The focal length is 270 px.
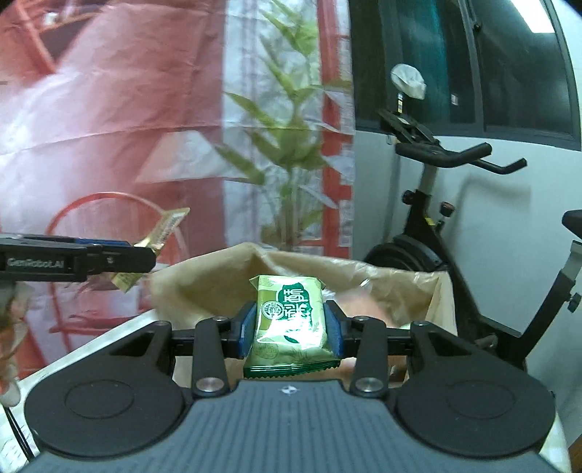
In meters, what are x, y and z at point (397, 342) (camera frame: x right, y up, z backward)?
(0.039, -0.036, -0.086)

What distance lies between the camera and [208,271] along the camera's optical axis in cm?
34.8

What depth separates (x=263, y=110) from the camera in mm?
638

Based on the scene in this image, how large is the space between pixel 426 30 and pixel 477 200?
107.9 cm

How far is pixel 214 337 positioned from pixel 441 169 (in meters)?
1.229

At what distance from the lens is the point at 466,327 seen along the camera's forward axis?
1.818 feet

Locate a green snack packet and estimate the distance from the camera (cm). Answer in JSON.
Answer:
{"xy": [290, 324], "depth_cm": 13.0}

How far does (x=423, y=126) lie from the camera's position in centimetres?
90.1

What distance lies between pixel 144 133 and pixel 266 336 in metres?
0.599

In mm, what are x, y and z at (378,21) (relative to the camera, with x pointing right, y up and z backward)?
(538, 1309, -1167)

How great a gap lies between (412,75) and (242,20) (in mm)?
946

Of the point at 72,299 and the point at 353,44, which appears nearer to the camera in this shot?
the point at 72,299

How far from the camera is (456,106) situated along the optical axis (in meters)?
1.036

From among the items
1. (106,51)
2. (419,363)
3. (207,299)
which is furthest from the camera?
(106,51)

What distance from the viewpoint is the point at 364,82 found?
4.070 feet

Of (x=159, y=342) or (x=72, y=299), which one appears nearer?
(x=159, y=342)

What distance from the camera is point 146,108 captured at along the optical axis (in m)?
0.518

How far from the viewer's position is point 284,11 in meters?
0.570

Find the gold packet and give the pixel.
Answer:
(160, 237)
